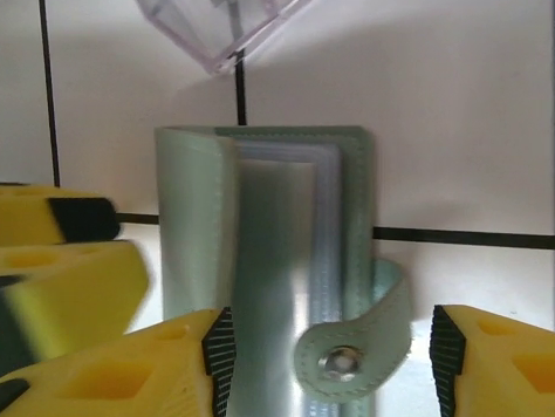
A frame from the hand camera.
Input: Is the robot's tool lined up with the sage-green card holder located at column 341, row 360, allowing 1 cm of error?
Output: No.
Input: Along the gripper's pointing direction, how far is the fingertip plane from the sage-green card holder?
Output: Estimated 1.1 cm.
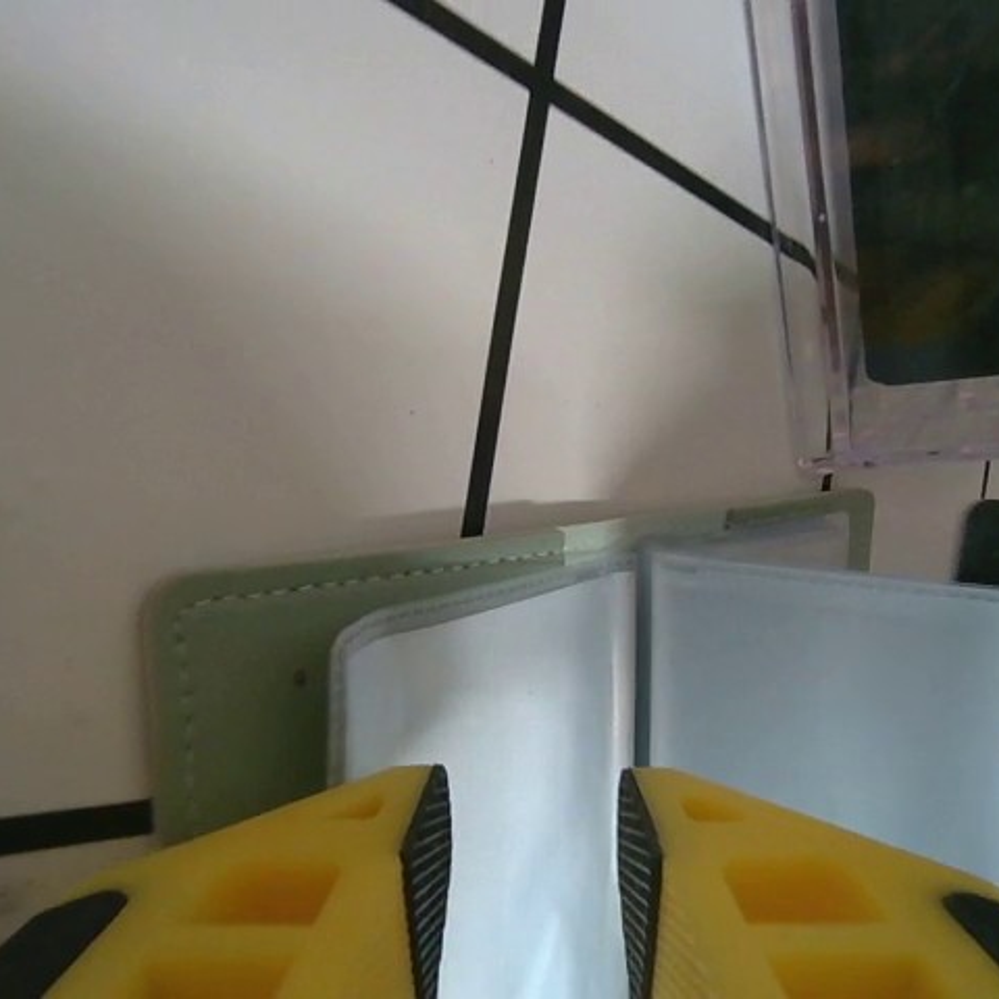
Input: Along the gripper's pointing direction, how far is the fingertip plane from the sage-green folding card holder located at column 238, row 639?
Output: Estimated 0.8 cm.
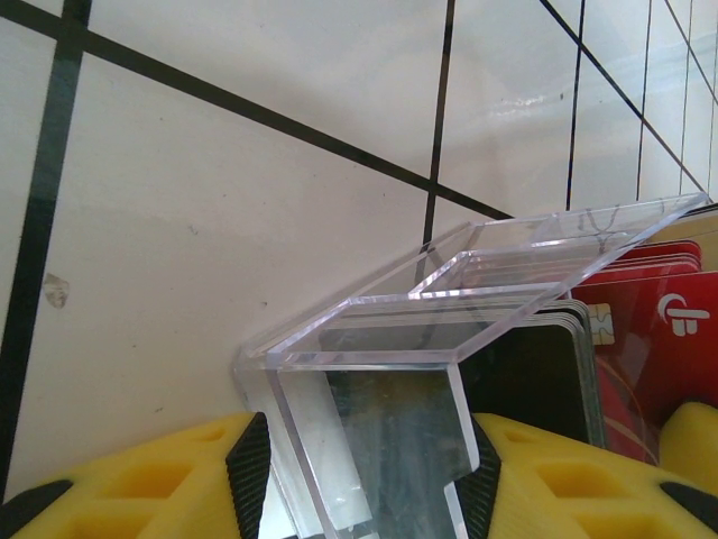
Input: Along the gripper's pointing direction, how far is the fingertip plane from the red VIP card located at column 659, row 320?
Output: Estimated 1.4 cm.
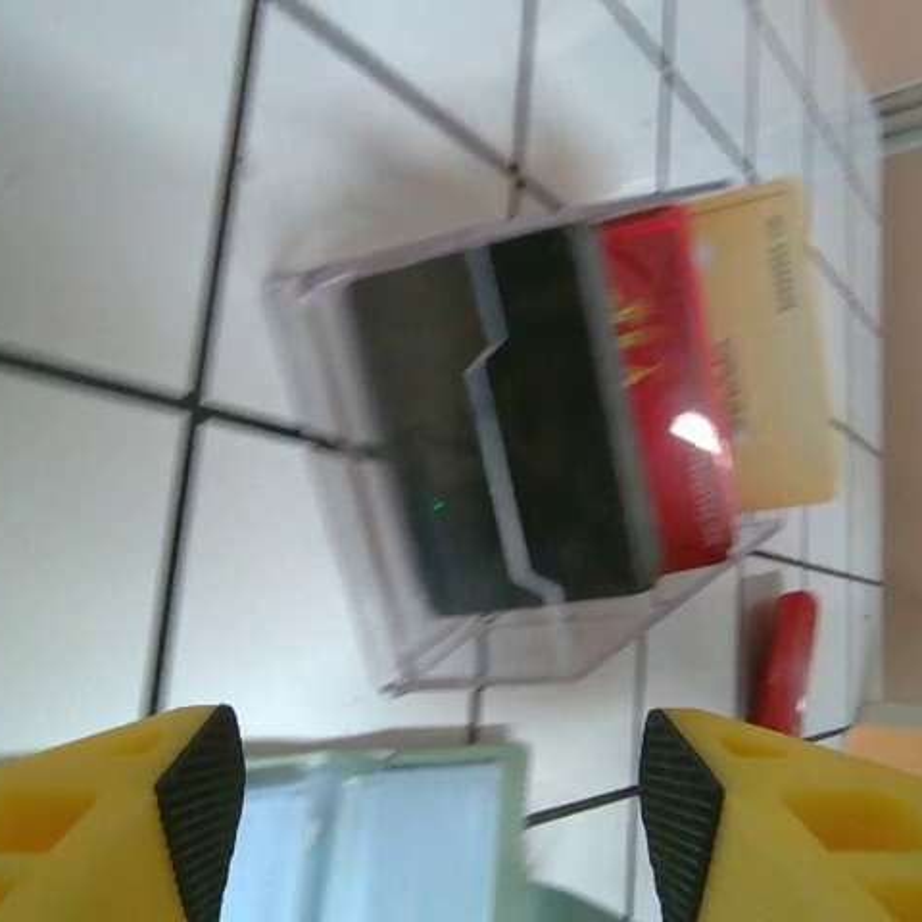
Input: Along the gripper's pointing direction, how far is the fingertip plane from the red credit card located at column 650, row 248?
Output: Estimated 11.8 cm.
